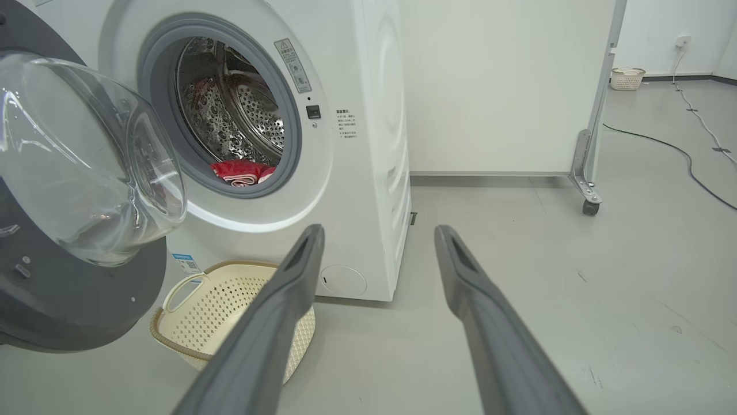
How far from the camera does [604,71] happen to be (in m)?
0.825

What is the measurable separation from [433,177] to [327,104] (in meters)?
0.914

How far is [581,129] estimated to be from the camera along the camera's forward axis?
93.6 centimetres

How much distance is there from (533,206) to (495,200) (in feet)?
0.423

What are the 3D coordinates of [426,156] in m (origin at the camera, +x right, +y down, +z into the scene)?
(0.219, -0.271, 1.102)

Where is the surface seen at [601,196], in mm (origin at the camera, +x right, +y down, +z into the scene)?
(845, -111, 1027)

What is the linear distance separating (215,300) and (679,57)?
135.35 inches

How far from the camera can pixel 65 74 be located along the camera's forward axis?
0.323m

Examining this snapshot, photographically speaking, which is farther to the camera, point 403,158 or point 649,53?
point 649,53

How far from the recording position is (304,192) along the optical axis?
0.572 m

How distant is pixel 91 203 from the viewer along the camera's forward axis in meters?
0.328

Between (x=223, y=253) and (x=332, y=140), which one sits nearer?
(x=332, y=140)

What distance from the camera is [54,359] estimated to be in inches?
26.19

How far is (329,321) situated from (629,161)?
144.9cm

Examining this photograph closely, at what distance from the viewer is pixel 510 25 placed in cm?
80.9

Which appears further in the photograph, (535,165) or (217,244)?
(535,165)

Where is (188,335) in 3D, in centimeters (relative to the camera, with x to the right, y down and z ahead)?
(-39.3, 23.5, 61.3)

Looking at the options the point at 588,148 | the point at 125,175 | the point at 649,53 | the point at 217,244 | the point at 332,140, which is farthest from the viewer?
the point at 649,53

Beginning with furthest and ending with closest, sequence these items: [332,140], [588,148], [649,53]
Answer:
[649,53], [588,148], [332,140]

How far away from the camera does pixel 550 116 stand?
3.051ft

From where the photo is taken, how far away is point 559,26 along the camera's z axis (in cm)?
78.5

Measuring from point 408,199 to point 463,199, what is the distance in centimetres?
29.1

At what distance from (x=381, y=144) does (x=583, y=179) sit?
2.909 ft
